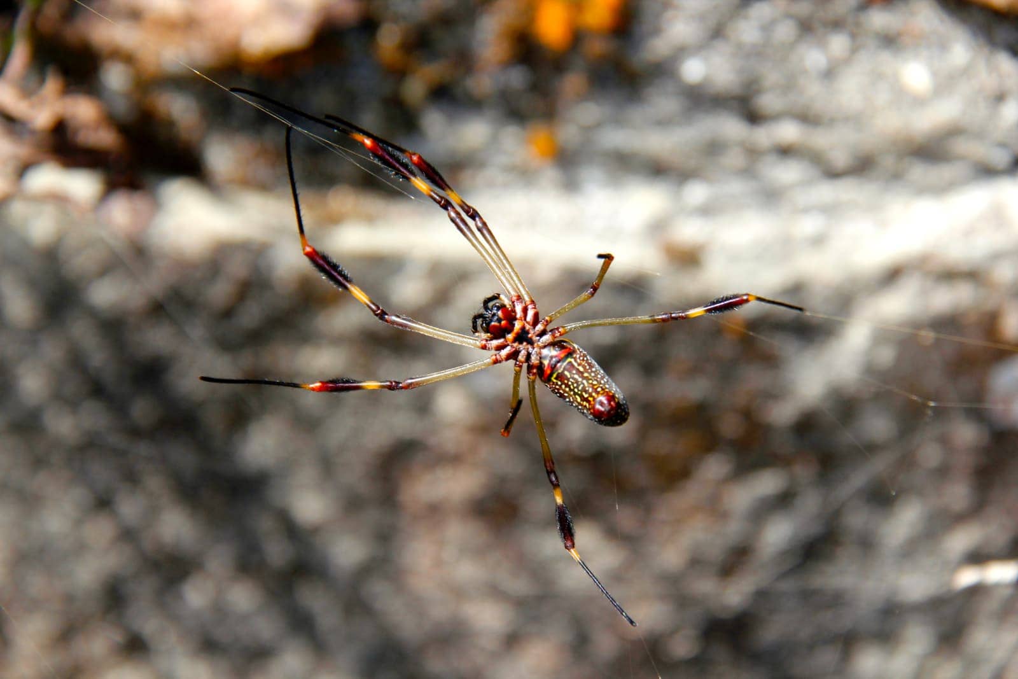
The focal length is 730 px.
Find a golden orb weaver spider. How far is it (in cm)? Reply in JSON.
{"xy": [494, 317], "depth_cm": 13.8}
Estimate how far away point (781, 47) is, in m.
0.16
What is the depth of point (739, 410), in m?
0.18
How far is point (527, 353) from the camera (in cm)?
14.0
